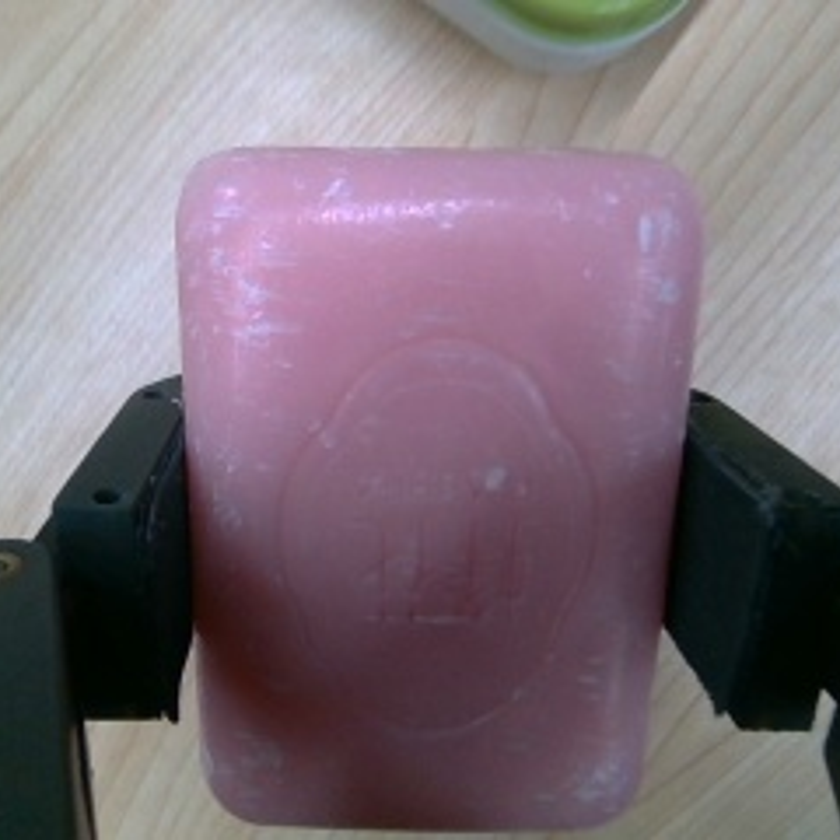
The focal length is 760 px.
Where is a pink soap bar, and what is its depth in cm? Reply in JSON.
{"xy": [439, 295], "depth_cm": 7.6}
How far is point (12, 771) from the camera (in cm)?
4.9
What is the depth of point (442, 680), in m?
0.086
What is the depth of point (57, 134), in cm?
16.6
